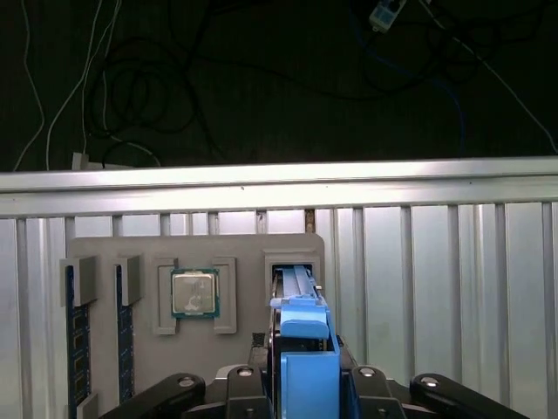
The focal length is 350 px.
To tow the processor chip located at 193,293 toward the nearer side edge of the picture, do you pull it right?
no
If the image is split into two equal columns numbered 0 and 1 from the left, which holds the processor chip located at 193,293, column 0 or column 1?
column 0
